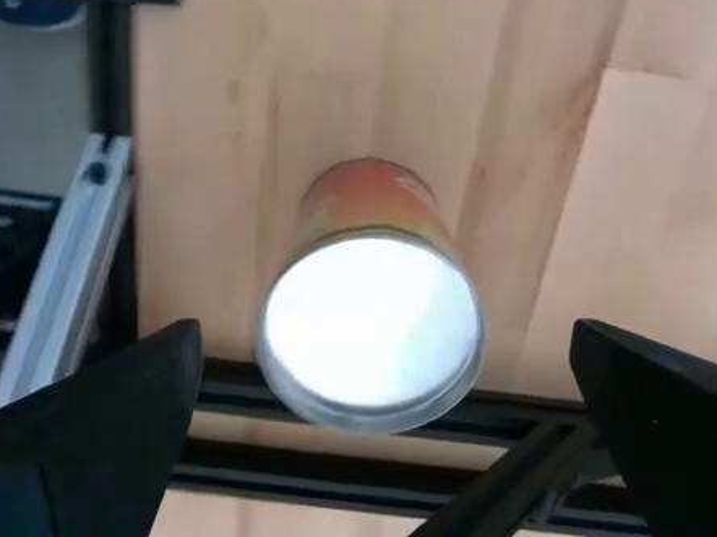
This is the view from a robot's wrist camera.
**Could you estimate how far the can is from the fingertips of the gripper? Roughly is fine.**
4 centimetres, roughly.

